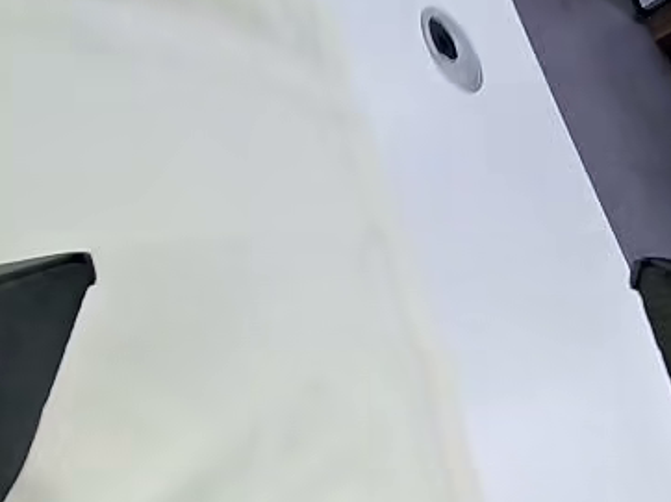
Estimate the camera's range to the spot at pixel (x=334, y=375). Measure in cm. A rough figure will do. Answer in a sentence. -> Relative to the camera, the spot at pixel (x=334, y=375) sits at a depth of 19 cm.
Estimate the camera's range to the spot at pixel (x=447, y=30). Measure in cm. A rough figure will do. Answer in a sentence. -> Relative to the camera, the spot at pixel (x=447, y=30) sits at a depth of 35 cm.
Estimate the camera's range to the spot at pixel (x=43, y=336). Measure in cm. A rough figure will do. Answer in a sentence. -> Relative to the camera, the spot at pixel (x=43, y=336) sits at a depth of 9 cm.
Estimate the camera's range to the spot at pixel (x=468, y=67). Measure in cm. A rough figure will do. Answer in a sentence. -> Relative to the camera, the spot at pixel (x=468, y=67) sits at a depth of 35 cm.
Estimate the camera's range to the spot at pixel (x=531, y=132). Measure in cm. A rough figure will do. Answer in a sentence. -> Relative to the camera, the spot at pixel (x=531, y=132) sits at a depth of 38 cm.
